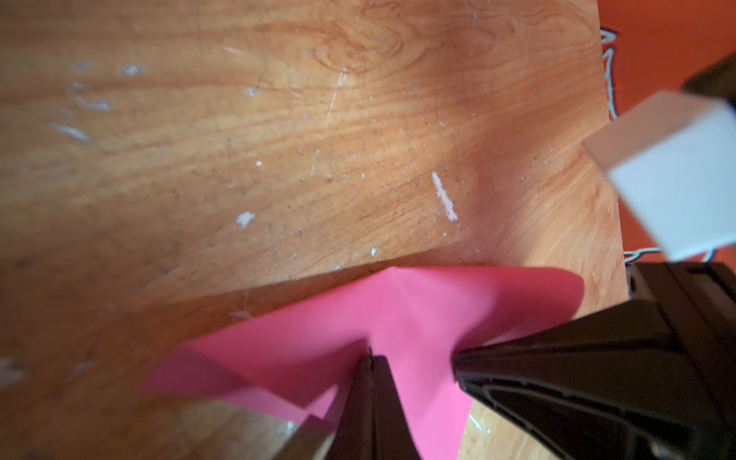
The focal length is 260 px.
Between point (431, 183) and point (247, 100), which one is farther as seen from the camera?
point (431, 183)

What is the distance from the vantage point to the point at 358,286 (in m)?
0.093

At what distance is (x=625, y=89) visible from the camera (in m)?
0.395

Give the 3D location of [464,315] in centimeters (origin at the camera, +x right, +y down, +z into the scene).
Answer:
(4.6, 4.1, 12.4)

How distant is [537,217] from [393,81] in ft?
0.517

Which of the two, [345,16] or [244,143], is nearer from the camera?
[244,143]

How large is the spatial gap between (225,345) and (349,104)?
8.2 cm

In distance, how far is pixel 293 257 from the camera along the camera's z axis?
0.080m

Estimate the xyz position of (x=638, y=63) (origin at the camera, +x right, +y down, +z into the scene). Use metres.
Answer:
(0.395, -0.222, 0.376)

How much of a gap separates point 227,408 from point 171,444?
1.2 centimetres

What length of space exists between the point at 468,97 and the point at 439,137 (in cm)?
3.6

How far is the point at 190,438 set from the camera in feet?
0.208

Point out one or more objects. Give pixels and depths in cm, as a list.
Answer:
- sheet [417, 311]: 11.0 cm

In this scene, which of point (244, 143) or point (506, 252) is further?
point (506, 252)

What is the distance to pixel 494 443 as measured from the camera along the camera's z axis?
6.08 inches

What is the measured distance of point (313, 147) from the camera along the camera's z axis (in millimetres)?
85

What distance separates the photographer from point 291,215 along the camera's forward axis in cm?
8.0

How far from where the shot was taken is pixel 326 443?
0.085m
